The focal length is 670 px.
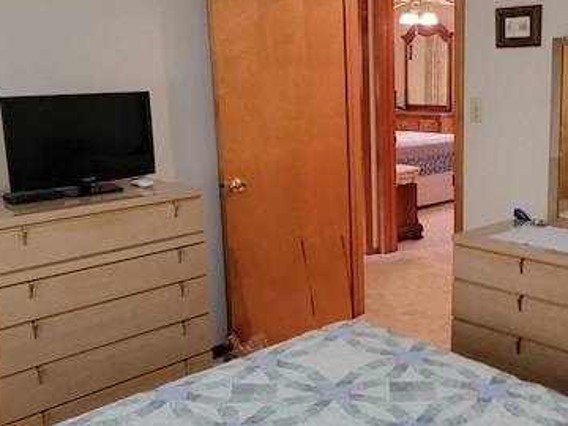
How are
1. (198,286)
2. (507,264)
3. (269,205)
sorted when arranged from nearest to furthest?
(507,264) → (198,286) → (269,205)

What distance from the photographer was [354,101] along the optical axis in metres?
3.81

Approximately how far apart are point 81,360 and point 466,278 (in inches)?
59.3

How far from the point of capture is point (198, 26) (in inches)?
130

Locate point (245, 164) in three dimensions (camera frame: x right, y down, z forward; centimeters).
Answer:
(-19, -24, 340)

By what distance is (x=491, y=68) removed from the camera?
115 inches

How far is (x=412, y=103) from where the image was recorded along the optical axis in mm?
9009

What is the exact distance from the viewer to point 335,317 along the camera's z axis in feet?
12.8

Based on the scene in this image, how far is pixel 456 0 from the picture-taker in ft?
9.99

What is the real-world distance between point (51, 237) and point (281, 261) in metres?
1.40

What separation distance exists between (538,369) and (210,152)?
188cm

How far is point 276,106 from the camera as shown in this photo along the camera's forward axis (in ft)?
11.4

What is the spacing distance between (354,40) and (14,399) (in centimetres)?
245

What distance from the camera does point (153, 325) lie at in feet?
9.24

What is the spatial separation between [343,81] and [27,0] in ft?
5.38

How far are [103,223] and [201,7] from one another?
128cm

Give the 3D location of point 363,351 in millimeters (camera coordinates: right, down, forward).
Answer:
(236, 404, 1960)

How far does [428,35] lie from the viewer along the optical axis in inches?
342

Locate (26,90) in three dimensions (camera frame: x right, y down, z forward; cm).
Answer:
(-104, -50, 285)

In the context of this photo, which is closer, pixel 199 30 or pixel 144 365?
pixel 144 365

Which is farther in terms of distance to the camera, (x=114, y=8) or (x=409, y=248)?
(x=409, y=248)

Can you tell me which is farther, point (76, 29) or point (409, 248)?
point (409, 248)

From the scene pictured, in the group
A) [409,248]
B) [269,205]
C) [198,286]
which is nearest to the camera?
[198,286]
